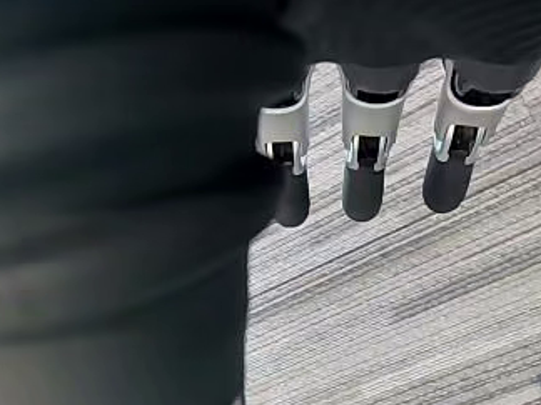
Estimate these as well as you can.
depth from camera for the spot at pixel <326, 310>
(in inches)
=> 25.0 inches or so.
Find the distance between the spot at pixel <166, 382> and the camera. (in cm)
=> It's 6.1 centimeters away.
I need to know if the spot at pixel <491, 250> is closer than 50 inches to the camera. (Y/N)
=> Y.
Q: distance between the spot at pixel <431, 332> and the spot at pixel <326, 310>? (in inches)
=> It comes to 5.4 inches.
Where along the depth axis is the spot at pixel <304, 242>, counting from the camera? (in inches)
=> Approximately 26.5 inches.
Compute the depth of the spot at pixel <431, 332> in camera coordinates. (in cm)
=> Maybe 56.9 centimeters.
